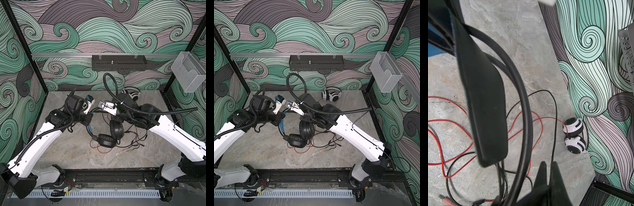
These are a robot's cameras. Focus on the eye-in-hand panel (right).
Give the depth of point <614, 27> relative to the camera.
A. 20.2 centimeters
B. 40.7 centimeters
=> B
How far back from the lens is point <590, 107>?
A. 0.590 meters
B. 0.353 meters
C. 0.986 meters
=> A
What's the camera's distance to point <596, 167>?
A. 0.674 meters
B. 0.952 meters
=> A
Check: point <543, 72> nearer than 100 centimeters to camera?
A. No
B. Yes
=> B
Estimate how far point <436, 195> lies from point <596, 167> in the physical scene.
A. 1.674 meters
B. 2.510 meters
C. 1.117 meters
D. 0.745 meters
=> D
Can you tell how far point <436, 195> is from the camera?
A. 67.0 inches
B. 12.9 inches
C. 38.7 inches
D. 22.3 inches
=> B
